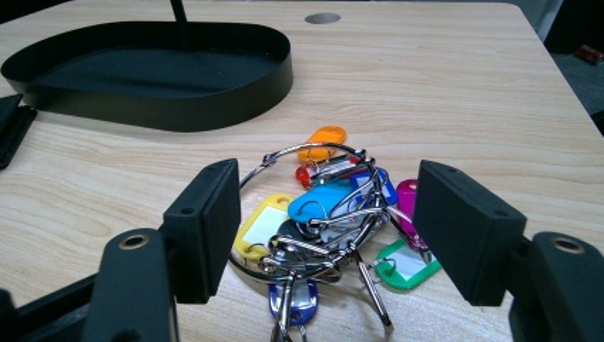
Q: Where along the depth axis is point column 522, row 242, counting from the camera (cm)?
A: Estimated at 7.1cm.
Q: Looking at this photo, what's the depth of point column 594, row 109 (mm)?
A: It's about 1264mm away.
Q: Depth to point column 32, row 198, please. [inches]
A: Around 7.8in.
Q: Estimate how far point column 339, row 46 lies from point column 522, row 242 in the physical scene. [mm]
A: About 317mm apart.
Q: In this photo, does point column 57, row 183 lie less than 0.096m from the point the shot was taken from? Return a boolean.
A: False
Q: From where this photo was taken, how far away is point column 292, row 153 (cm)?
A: It's about 19.7cm away.
